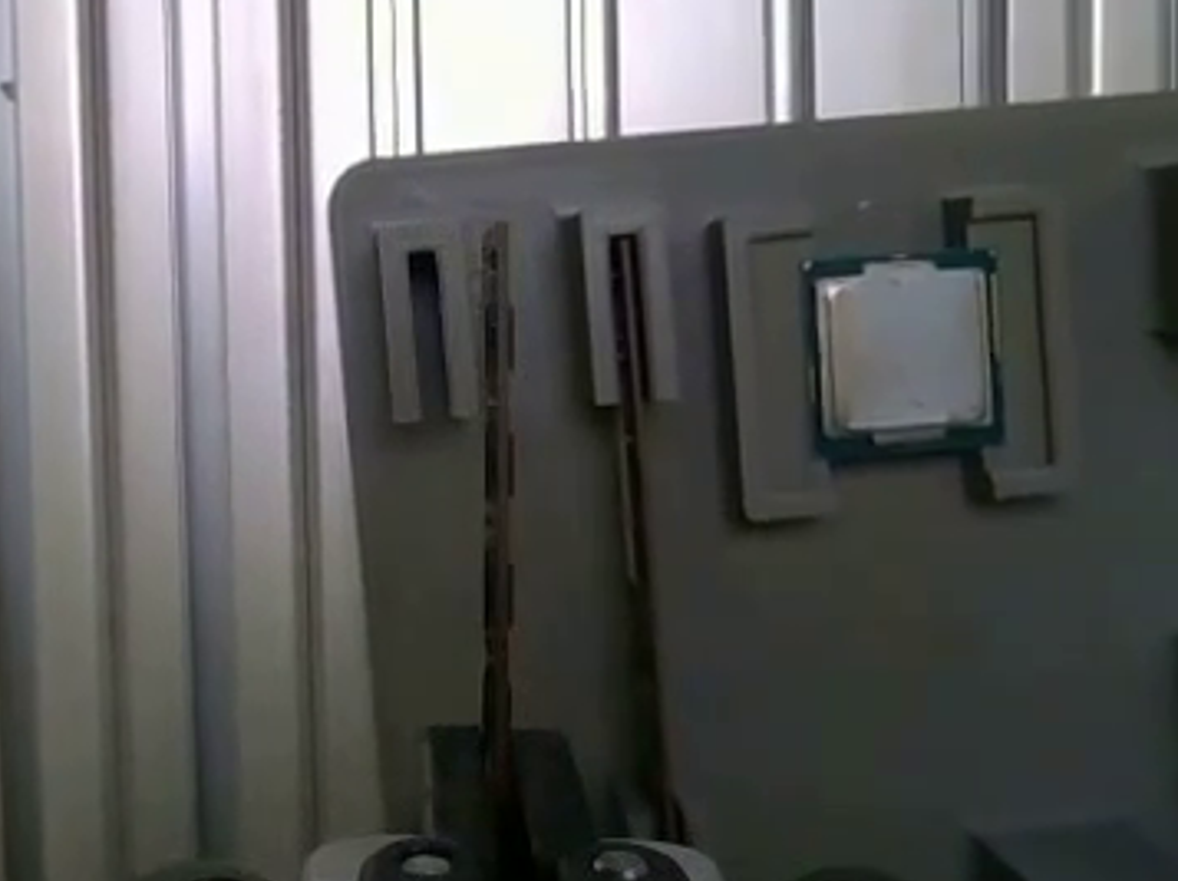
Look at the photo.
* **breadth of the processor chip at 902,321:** 3.6 centimeters
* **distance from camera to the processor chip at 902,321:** 24.2 centimeters
